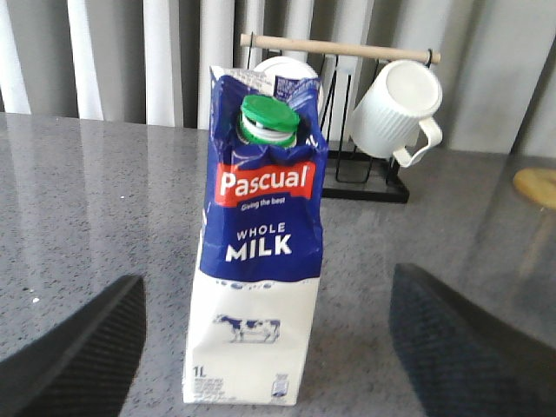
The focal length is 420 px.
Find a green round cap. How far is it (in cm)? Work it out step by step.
Location: (265, 110)
Edge pixels: (243, 101), (297, 125)
Size in pixels = √((297 - 243)² + (125 - 101)²) = 59 px
Actual size ≈ 2.9 cm
Distance = focal length × actual size / size in pixels = 420 × 2.9 / 59 = 20.6 cm
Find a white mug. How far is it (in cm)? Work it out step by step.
Location: (402, 100)
Edge pixels: (375, 156), (433, 74)
Size in pixels = √((433 - 375)² + (156 - 74)²) = 100 px
Actual size ≈ 11.7 cm
Distance = focal length × actual size / size in pixels = 420 × 11.7 / 100 = 49.1 cm
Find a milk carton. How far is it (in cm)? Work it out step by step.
Location: (259, 256)
Edge pixels: (200, 234), (322, 246)
Size in pixels = √((322 - 200)² + (246 - 234)²) = 123 px
Actual size ≈ 6.6 cm
Distance = focal length × actual size / size in pixels = 420 × 6.6 / 123 = 22.5 cm
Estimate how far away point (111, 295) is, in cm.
9.2
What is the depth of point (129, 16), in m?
0.64
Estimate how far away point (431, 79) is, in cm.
48.6
